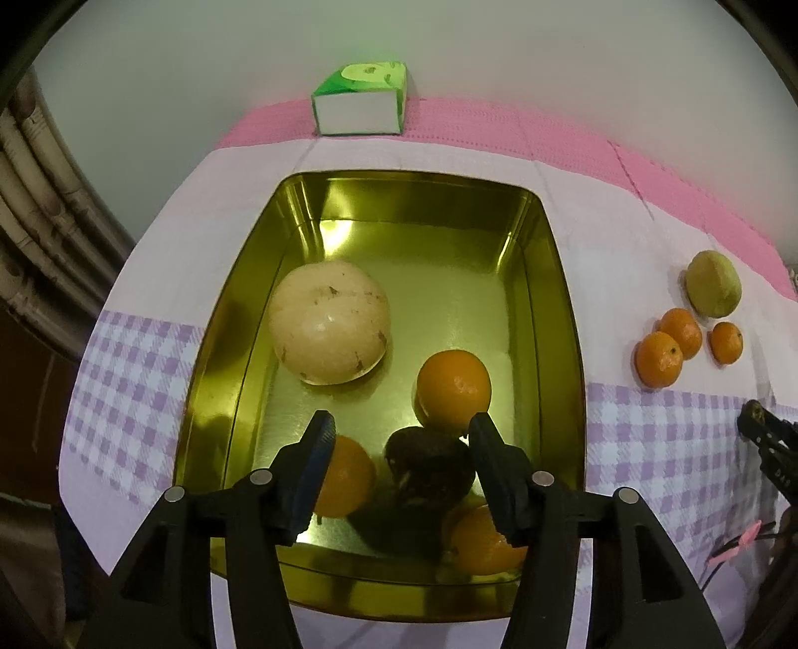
- What's the z-distance of the dark brown fruit @ x=428, y=464 from the camera?
a) 5.7 cm b) 12.3 cm c) 26.7 cm d) 57.8 cm
- b) 12.3 cm
- From this vantage point, how far off is the gold tin?
a) 47.9 cm b) 90.8 cm c) 25.3 cm d) 13.4 cm
- d) 13.4 cm
- open gripper how much for the large pale round fruit @ x=328, y=322?
a) 6.0 cm b) 8.6 cm
- a) 6.0 cm
- how far away is the large pale round fruit @ x=328, y=322 from the camera in this shot
a) 13.5 cm b) 8.4 cm
- a) 13.5 cm
